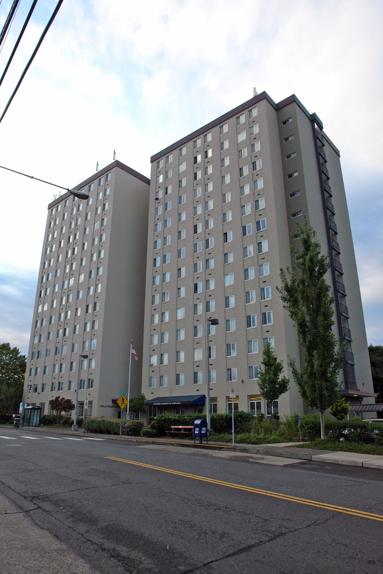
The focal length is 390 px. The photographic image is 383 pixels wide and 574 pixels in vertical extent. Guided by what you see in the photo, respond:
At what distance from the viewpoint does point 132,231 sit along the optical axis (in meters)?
57.7

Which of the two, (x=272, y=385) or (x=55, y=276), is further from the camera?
(x=55, y=276)

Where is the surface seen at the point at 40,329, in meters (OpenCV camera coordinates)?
(-24.51, 6.91, 62.69)

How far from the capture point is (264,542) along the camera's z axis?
17.2 ft

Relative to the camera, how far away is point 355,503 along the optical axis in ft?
24.9

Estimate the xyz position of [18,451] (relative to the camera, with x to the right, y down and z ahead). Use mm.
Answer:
(-7327, 6965, 16312)

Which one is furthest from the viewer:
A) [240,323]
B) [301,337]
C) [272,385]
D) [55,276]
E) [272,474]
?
[55,276]

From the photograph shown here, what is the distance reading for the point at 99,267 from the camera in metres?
54.3

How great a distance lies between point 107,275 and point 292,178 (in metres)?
26.7

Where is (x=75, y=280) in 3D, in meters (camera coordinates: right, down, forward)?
(-17.61, -0.98, 58.25)

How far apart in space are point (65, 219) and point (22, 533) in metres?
64.1

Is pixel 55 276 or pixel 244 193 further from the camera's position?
pixel 55 276

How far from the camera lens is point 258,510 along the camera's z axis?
22.4ft

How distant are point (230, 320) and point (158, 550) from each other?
114 ft

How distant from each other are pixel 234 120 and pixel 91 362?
35300 mm

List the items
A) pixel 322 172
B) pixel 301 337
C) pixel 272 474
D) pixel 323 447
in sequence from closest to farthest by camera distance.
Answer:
1. pixel 272 474
2. pixel 323 447
3. pixel 301 337
4. pixel 322 172

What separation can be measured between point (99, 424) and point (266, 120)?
36.0 metres

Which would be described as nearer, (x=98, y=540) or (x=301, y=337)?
(x=98, y=540)

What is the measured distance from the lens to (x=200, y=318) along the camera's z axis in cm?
4200

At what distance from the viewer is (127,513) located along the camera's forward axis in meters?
6.66

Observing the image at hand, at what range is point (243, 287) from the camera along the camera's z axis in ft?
128

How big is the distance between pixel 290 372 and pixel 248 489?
25.8 m

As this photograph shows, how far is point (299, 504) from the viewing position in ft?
24.1
